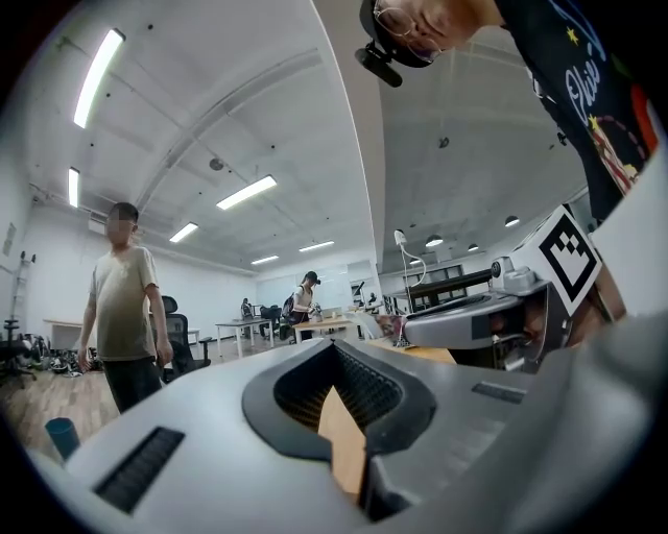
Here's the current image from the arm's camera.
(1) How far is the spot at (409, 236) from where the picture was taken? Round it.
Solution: 6.07 m
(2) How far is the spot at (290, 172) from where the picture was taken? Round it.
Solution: 2.94 m
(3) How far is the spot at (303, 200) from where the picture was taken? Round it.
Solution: 3.92 m
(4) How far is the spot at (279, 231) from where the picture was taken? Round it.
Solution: 5.21 m
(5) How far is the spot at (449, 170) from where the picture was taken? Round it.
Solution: 2.83 m
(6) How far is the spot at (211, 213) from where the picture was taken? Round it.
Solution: 3.54 m
